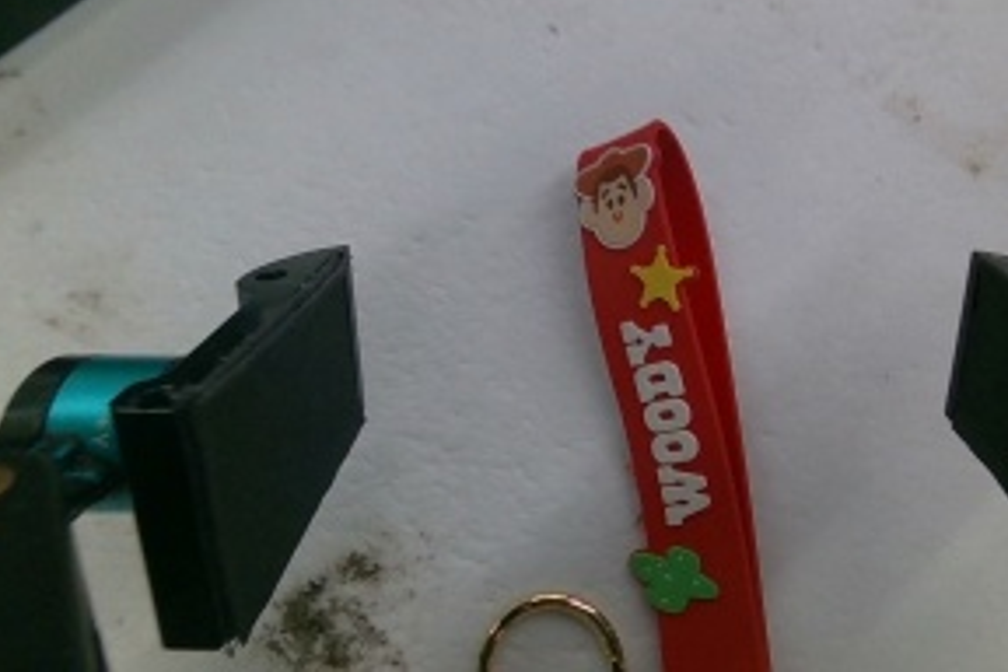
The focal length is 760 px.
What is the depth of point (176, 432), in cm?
6.3
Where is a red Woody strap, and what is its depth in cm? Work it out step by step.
Pixel: (645, 239)
Endpoints: (621, 410), (732, 393)
Size in the image = sqrt((732 - 621)^2 + (410 - 393)^2) = 112 px
Actual size ≈ 1.9 cm
Distance from the camera = focal length * actual size / size in the image = 760 * 1.9 / 112 = 12.9 cm
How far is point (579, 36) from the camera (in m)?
0.159
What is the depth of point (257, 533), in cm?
7.3
